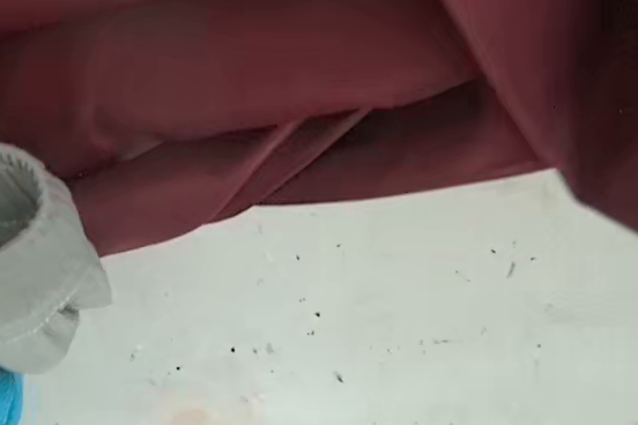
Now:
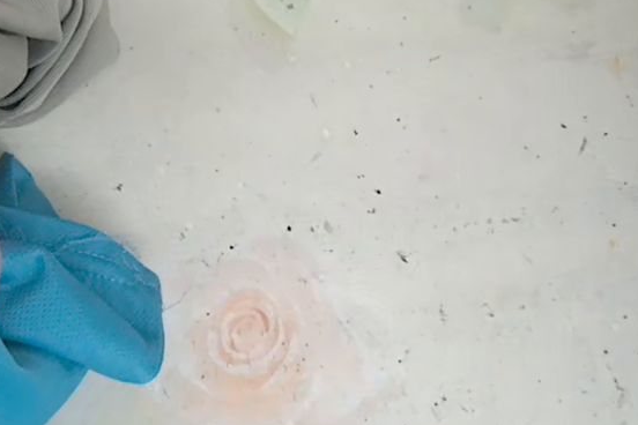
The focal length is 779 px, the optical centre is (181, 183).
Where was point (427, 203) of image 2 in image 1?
[363, 326]
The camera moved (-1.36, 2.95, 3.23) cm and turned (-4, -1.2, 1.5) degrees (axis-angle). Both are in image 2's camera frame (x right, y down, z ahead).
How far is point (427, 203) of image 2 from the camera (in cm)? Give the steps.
In image 1: (363, 326)
Lens distortion: small, but non-square pixels can throw off triangulation
Depth ~ 37.8 cm
